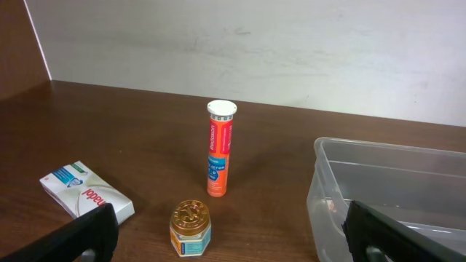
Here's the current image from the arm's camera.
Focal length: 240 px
Before grasping, in my camera's picture, do I need to go up or down to point straight at the gold-capped jar?
Answer:
Head down to aim at the gold-capped jar.
left or right to line up w/ the gold-capped jar?
Answer:
I'm going with left.
How far must the arm move sideways so the gripper is aligned with the container at (406, 179)? Measure in metres.
Answer:
For the container at (406, 179): 0.235 m right.
distance left right from fingers to the small orange bottle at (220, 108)? Measure in metres.
Answer:
Best guess: 0.015 m left.
By how much should the gripper move forward to bring its tips level with the container at (406, 179)? Measure in metres.
Answer:
Close to 0.187 m.
By how much should the gripper move forward to bring its tips level with the gold-capped jar? Measure in metres.
Answer:
0.101 m along the approach axis.
How far must I push the gripper forward so the fingertips line up with the small orange bottle? Measure in metres.
Answer:
Roughly 0.190 m ahead of the tips.
